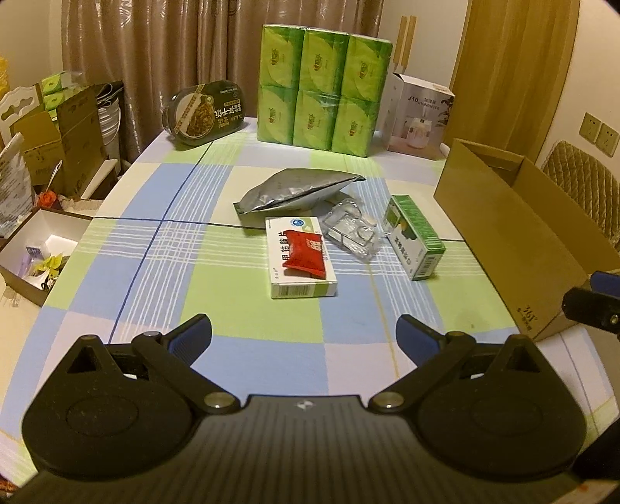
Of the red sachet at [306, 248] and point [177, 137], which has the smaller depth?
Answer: The red sachet at [306, 248].
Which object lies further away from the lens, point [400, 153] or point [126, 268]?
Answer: Point [400, 153].
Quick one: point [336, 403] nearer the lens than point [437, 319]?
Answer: Yes.
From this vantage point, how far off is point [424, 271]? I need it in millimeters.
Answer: 344mm.
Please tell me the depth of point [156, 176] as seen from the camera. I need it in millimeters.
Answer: 460mm.
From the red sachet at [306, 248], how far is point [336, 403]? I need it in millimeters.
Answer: 253mm.
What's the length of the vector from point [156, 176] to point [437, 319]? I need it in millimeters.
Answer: 495mm.
